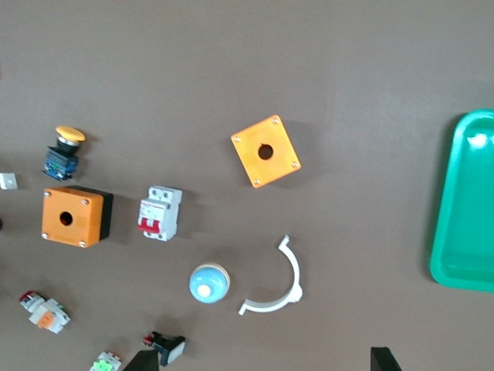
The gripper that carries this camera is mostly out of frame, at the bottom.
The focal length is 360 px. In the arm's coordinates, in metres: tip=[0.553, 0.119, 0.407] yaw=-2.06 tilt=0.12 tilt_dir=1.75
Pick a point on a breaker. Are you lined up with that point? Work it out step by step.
Breaker: pixel (159, 209)
Where the gripper would land: (302, 213)
Gap right in the picture ≈ -0.204 m
Gap up in the picture ≈ 0.016 m
Picture right, in the arm's axes = (cos(yaw), sin(yaw)) = (cos(-2.06), sin(-2.06)) = (-0.470, -0.883)
Picture up, in the arm's axes = (-sin(yaw), cos(yaw)) = (0.883, -0.470)
Move = gap right × picture right + gap up × picture up = -0.204 × (-0.470, -0.883) + 0.016 × (0.883, -0.470) = (0.110, 0.173) m
New position = tip + move = (0.553, 0.119) + (0.110, 0.173) = (0.663, 0.292) m
Distance to move = √(0.110² + 0.173²) = 0.205 m
Lined up (within 0.02 m)? 0.205 ≥ 0.02, so no
